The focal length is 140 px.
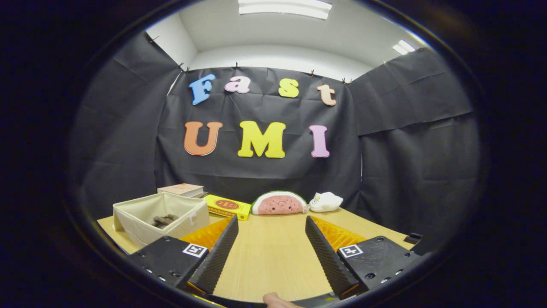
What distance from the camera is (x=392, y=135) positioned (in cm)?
75.1

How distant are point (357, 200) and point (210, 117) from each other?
5.008 ft

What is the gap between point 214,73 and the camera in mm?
1094

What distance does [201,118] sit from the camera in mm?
1021

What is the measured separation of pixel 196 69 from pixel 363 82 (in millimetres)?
1882

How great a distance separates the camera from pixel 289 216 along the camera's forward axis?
672 mm

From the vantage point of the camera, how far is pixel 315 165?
105.2cm

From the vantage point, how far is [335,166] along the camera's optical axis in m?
1.060

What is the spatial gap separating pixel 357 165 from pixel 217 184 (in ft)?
3.802

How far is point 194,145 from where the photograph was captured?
0.976m

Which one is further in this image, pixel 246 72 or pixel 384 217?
pixel 246 72

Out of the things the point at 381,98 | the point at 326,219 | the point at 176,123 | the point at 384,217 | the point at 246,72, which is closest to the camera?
the point at 326,219

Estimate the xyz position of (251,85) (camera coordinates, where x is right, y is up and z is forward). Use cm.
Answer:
(-23.7, 75.2, 110.1)

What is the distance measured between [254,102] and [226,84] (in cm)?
38.3

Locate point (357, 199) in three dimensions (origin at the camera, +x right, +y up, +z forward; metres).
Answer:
(0.722, -0.450, 1.027)

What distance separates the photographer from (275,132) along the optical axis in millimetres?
1064

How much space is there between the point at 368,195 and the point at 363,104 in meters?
0.940

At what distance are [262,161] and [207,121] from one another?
0.618 metres

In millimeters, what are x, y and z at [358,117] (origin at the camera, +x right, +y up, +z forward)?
(768, 422, 1092)

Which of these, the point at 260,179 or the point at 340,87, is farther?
the point at 340,87

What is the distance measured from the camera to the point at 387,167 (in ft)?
2.599

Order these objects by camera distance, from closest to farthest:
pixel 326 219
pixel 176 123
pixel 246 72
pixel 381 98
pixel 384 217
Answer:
pixel 326 219
pixel 384 217
pixel 381 98
pixel 176 123
pixel 246 72
